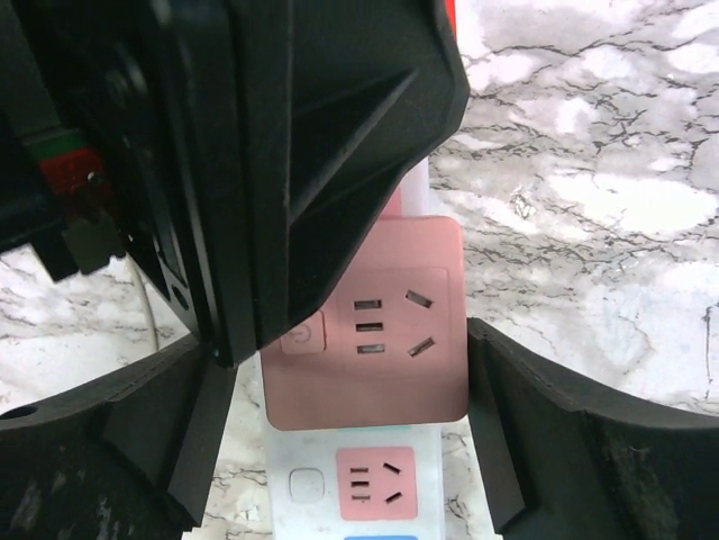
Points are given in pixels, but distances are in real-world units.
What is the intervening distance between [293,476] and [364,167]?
0.513ft

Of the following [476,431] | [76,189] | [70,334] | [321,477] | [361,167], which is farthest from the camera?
[70,334]

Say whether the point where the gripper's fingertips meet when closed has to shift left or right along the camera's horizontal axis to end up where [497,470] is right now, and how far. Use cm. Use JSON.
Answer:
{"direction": "right", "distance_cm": 3.8}

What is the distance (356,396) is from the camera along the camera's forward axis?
0.125m

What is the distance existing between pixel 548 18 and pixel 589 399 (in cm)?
18.3

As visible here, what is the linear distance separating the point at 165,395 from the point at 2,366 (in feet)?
0.670

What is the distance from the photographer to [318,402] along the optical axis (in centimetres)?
12.6

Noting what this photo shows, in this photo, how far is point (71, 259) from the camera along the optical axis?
63 millimetres

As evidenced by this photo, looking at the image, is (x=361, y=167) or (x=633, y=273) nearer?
(x=361, y=167)

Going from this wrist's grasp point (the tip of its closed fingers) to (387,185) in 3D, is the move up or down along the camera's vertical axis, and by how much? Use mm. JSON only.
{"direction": "up", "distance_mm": 38}

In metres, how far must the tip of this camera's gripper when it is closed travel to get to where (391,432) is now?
0.066

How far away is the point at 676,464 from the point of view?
1.89 inches

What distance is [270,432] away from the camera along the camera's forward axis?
194mm

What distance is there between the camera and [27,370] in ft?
0.764

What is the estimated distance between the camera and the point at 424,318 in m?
0.122

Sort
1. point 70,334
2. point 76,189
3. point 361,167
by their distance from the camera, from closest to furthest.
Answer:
point 76,189, point 361,167, point 70,334

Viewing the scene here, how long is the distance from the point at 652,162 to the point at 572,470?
0.595 ft

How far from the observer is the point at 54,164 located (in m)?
0.059

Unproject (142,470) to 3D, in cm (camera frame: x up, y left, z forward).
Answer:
(-3.9, 4.4, 8.7)

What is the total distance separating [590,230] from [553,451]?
0.156m

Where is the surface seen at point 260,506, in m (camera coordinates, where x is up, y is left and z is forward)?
(-0.123, 0.054, 0.231)

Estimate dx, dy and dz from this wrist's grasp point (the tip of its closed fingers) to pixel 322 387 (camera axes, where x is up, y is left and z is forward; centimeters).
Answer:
(-1.3, 0.6, -2.4)

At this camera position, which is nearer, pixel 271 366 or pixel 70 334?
pixel 271 366

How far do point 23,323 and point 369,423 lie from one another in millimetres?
210

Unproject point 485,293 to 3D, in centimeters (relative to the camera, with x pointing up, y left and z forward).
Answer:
(-0.9, -5.8, 20.9)

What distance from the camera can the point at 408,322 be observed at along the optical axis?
122 millimetres

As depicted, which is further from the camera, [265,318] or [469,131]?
[469,131]
